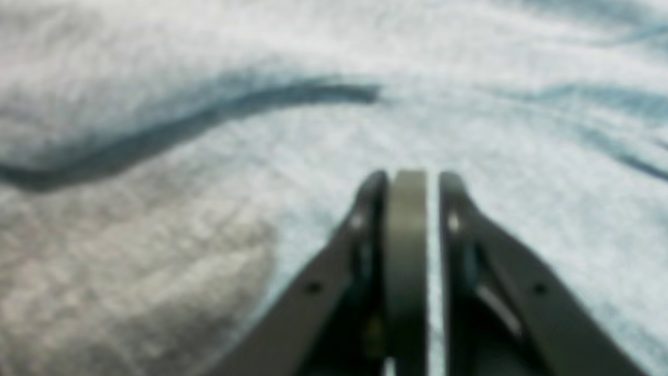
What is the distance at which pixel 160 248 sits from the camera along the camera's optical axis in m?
0.162

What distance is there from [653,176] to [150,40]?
0.173 meters

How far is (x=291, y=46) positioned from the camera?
0.185 m

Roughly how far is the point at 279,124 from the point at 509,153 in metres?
0.076

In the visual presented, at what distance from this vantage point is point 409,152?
0.176m

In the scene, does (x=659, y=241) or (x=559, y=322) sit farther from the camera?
(x=659, y=241)

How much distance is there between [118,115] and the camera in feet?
0.560

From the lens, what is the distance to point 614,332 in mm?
156

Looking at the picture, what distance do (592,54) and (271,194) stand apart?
127mm

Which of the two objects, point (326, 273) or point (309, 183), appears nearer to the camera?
point (326, 273)

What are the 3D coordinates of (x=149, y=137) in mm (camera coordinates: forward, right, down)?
(175, -54, -14)

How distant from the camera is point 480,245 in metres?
0.088

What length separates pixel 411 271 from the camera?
9.2cm

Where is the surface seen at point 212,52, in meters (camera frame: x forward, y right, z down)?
(0.179, -0.036, -0.041)

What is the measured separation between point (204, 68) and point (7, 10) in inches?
2.54

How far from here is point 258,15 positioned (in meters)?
0.192

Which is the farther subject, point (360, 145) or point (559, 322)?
point (360, 145)
